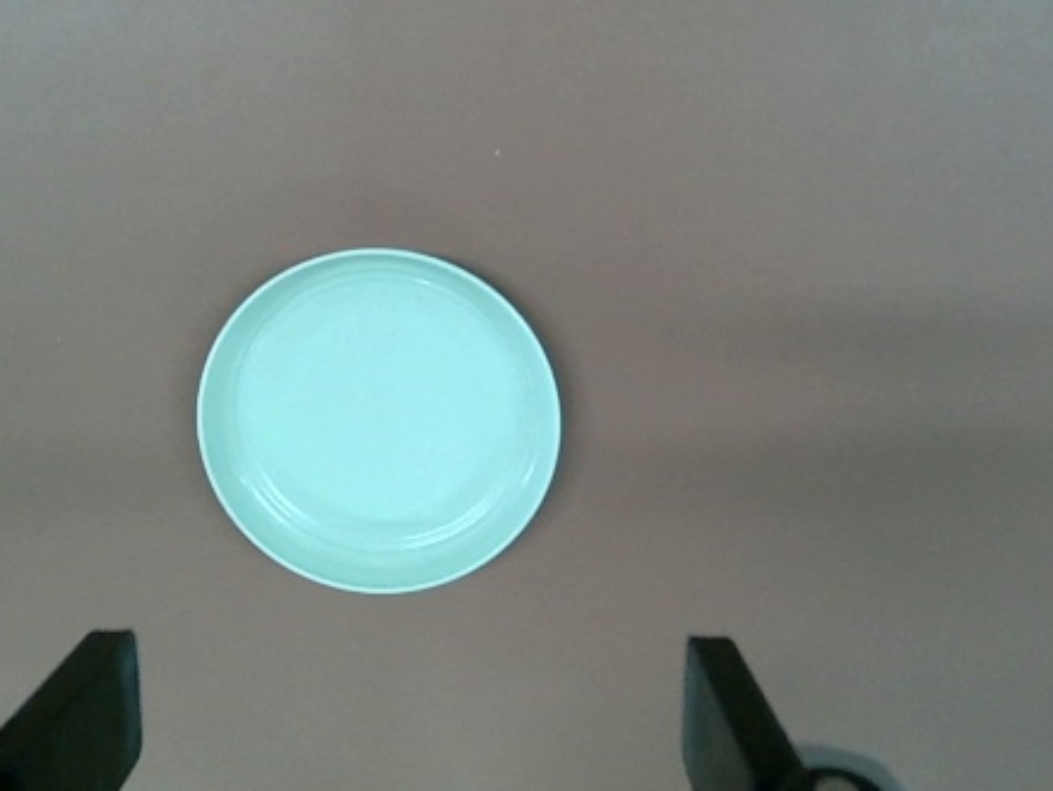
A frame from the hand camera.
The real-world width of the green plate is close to 0.200 metres.
